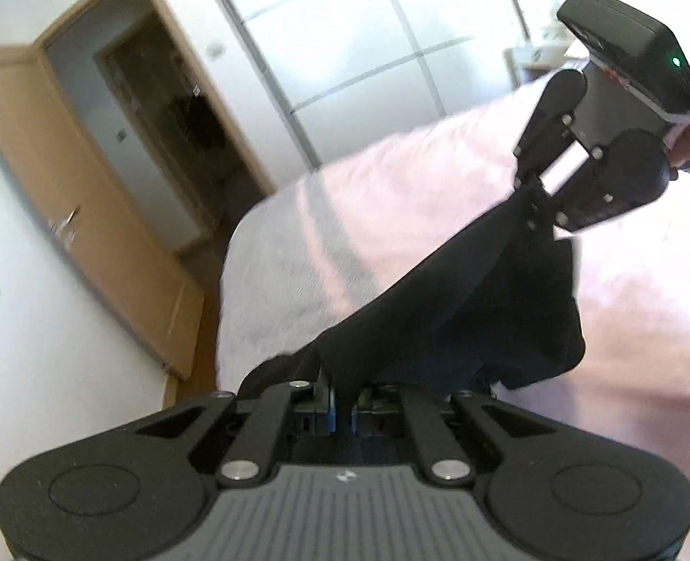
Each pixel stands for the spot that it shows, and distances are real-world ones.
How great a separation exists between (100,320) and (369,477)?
1732mm

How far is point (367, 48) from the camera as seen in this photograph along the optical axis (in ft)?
5.82

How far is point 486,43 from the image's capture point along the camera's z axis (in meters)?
1.77

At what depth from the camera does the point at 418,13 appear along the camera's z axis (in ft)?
5.47

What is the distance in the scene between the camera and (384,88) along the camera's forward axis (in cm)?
190.4

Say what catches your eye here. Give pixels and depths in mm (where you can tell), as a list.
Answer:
- pale pink bed (401, 203): 847 mm
- dark navy cloth garment (449, 309)
- light-brown wooden door (87, 223): 1453 mm

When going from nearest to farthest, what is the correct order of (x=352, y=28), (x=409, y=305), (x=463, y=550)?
(x=463, y=550) < (x=409, y=305) < (x=352, y=28)

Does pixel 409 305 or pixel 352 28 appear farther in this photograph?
pixel 352 28

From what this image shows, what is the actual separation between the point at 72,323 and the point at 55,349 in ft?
0.58

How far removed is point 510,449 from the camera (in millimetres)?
64

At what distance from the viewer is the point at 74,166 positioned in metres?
1.45

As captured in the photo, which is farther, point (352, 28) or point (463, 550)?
point (352, 28)

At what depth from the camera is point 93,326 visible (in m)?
1.30

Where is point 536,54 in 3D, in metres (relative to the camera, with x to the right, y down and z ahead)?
(1.118, -1.334, 1.579)

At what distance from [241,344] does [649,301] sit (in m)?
0.74

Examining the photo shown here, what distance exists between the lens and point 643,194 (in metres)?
0.16

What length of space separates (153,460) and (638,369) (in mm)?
498

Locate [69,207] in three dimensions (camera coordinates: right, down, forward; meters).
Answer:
(-1.336, -0.357, 1.336)
